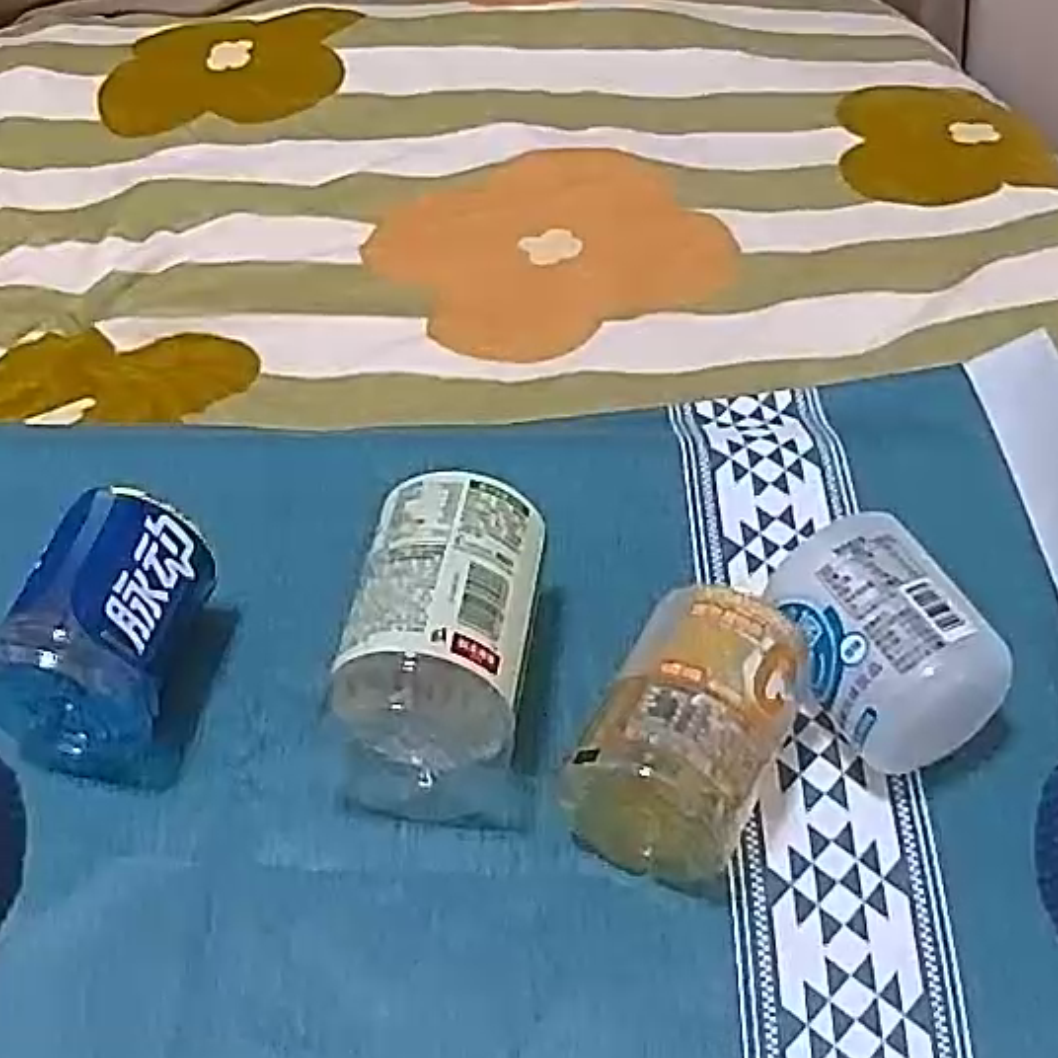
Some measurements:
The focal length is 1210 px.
Q: To slide the amber cup at (689, 733) until it touches the blue cup at (103, 630), which way, right or left, must the amber cup at (689, 733) be pushed as seen in the image?
A: left
Q: If a tape measure were stretched from the white cup at (893, 640) to the amber cup at (689, 733), which way would it unroll in the image, left or right?
A: left
Q: Suppose a toss meant for the white cup at (893, 640) hit the blue cup at (103, 630) instead. Did it go wide to the right or left of the target, as seen by the camera?
A: left
